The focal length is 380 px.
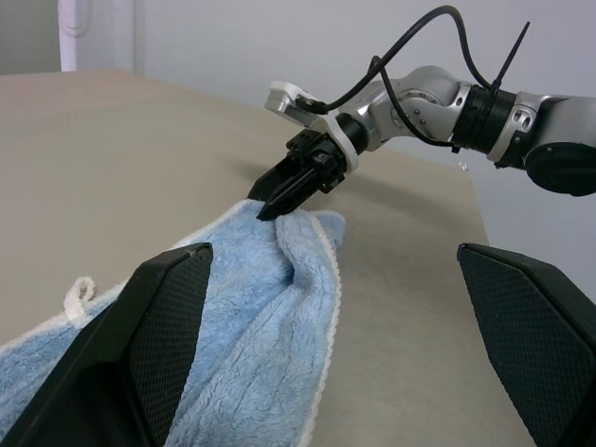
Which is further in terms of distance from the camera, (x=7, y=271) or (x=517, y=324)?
(x=7, y=271)

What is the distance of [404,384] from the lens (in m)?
0.213

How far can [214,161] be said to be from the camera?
0.409 m

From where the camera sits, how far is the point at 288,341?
0.673 ft

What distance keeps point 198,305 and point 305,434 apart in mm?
107

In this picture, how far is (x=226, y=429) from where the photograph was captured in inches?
6.20

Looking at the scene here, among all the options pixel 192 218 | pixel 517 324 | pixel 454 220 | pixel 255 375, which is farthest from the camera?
pixel 454 220

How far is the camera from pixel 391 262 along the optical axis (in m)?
0.319

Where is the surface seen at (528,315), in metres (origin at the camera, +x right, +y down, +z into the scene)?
(0.045, 0.018, 0.073)

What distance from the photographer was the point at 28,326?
7.37 inches

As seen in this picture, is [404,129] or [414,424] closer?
[414,424]

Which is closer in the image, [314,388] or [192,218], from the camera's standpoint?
[314,388]

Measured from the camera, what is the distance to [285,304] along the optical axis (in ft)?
0.762

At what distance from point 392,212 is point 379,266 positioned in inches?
4.31

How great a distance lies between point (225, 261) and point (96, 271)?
0.080 m

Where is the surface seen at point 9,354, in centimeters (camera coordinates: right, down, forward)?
(-13.4, 6.1, 17.1)

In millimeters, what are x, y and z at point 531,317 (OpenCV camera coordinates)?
(45, 18, 72)

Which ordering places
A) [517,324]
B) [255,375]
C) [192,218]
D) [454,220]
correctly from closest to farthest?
1. [517,324]
2. [255,375]
3. [192,218]
4. [454,220]

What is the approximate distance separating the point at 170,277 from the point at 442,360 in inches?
8.41

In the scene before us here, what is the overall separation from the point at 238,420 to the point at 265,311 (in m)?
0.071

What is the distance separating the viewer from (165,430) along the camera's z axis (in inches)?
2.84

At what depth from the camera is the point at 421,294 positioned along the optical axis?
0.953ft

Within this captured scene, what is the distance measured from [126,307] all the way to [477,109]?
0.319m
